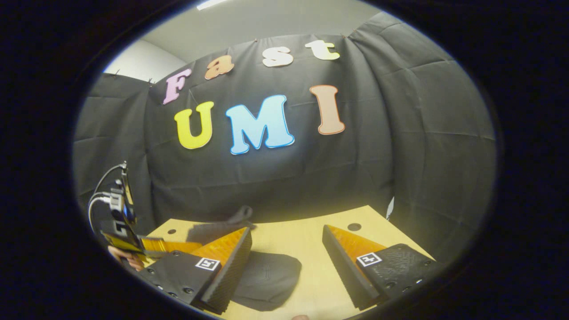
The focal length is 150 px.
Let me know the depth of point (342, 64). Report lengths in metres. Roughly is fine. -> About 0.62 metres
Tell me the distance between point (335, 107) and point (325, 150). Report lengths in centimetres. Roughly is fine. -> About 26 centimetres
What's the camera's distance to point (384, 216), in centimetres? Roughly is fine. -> About 69 centimetres
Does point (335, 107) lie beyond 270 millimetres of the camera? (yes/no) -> Yes
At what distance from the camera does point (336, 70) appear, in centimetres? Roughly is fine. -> About 63 centimetres
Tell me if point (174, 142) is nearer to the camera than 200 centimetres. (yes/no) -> Yes
